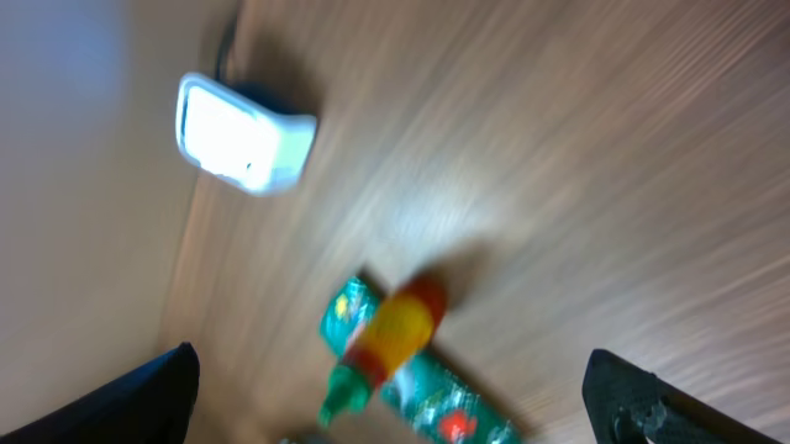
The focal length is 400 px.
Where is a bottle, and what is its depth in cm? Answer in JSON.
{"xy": [396, 334], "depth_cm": 36.4}
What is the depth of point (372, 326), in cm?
37.1
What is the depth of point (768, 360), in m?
0.298
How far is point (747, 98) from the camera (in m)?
0.251
